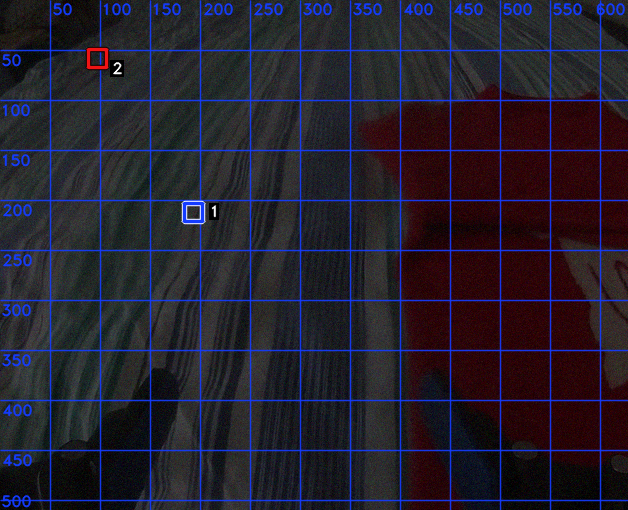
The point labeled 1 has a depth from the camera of 27 cm.
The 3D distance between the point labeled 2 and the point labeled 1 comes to 83 cm.
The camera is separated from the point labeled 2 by 76 cm.
